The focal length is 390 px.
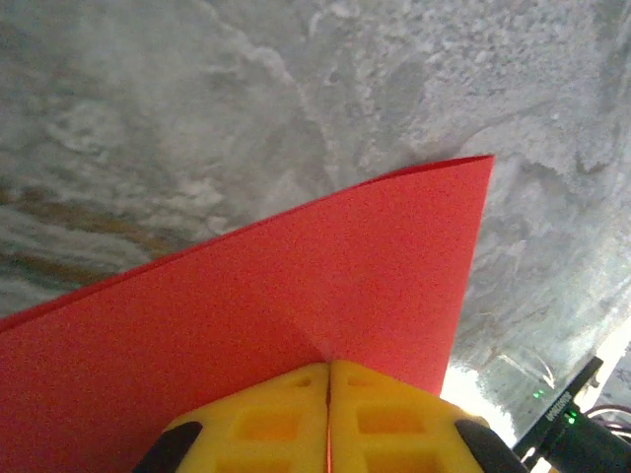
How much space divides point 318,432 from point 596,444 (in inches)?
16.67

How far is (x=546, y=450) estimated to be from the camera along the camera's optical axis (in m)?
0.38

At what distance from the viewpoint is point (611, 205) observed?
0.637 ft

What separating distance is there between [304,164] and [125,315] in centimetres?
3.4

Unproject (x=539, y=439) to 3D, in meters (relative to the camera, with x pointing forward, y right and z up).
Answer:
(0.370, 0.212, -0.195)

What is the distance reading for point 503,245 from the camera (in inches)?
5.04

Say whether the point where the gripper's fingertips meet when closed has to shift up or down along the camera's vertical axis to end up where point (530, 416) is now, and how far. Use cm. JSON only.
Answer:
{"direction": "down", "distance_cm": 11.8}

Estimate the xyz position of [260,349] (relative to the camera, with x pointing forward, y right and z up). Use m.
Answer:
(0.071, -0.011, -0.021)

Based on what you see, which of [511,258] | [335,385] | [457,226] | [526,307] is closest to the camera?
[335,385]

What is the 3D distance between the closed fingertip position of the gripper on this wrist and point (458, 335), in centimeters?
6.6

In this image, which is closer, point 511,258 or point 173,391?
point 173,391

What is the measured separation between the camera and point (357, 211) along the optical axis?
2.86 inches

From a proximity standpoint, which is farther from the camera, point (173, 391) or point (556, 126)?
point (556, 126)

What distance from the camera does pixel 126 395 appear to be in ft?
0.19

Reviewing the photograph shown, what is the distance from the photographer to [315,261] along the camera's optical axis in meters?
0.07

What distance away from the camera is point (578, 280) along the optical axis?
218 millimetres

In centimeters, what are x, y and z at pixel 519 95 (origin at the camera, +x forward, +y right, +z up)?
(9.4, 4.9, 3.5)

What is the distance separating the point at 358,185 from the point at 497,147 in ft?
0.16

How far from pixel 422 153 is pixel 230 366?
56 mm

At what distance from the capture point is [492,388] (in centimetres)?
20.2

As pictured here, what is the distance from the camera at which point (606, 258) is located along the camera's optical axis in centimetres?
24.2

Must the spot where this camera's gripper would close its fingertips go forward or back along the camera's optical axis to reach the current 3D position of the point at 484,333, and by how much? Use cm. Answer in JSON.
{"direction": "forward", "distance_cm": 6.1}

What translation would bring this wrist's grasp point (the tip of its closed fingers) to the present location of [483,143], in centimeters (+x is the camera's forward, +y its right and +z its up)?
(0.1, 3.8, 5.8)

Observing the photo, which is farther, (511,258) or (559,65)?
(511,258)

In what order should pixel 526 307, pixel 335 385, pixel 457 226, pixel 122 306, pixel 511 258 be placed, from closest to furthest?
1. pixel 122 306
2. pixel 335 385
3. pixel 457 226
4. pixel 511 258
5. pixel 526 307

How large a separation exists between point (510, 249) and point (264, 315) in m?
0.10

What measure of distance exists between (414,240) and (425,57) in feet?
0.13
